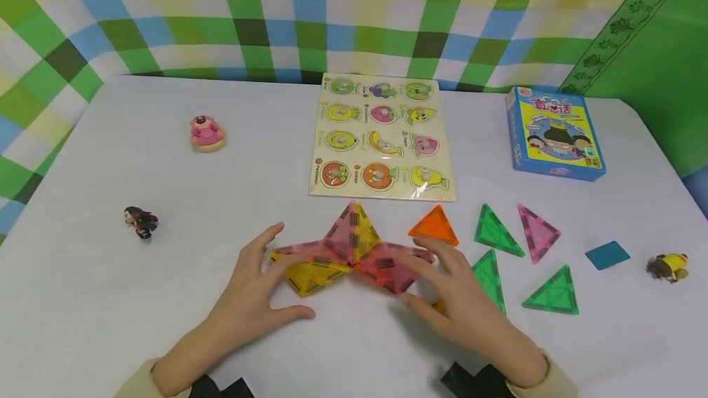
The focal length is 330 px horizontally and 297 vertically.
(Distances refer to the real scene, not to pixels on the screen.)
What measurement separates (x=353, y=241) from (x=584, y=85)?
1.945 feet

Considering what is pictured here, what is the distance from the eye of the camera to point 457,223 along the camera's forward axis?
477 mm

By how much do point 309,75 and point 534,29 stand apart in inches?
16.07

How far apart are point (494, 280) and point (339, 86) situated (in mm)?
446

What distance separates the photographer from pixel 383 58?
1.948ft

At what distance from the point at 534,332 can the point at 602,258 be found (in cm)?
16.3

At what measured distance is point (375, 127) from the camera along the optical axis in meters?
0.56

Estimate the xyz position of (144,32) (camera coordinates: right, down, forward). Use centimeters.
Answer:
(-35.3, -31.3, 54.5)

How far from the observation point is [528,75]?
0.62 m

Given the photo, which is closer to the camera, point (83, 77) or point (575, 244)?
point (575, 244)

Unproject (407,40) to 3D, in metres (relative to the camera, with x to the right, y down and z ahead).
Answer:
(0.091, -0.299, 0.544)

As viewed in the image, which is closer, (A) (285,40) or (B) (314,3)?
(B) (314,3)

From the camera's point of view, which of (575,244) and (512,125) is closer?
(575,244)

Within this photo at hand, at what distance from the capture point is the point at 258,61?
24.26 inches

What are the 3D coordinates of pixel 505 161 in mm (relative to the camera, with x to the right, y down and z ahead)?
(250, -68, 536)

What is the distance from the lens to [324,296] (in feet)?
1.35

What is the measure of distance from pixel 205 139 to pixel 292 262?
26.8 centimetres

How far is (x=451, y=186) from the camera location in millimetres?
506

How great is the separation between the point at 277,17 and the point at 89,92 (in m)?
0.35

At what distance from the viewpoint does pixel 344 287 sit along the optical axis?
0.42 meters

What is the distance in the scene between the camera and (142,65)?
0.60 m
